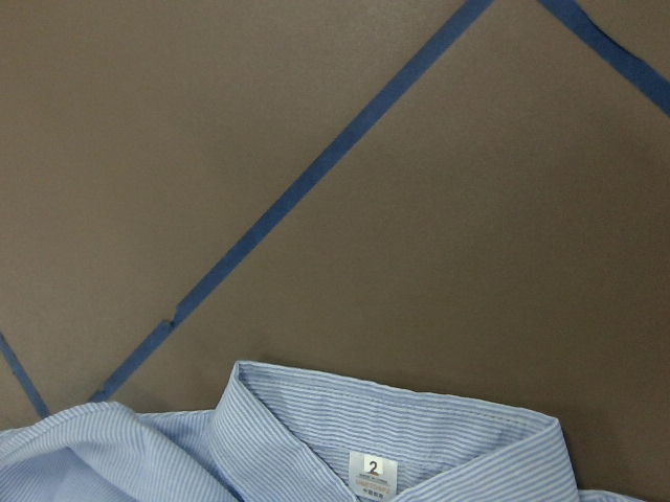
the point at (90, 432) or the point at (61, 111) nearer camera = point at (90, 432)
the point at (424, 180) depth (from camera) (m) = 0.240
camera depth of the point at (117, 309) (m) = 0.301
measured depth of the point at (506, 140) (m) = 0.227
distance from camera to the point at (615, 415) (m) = 0.211
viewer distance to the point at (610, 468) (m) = 0.212
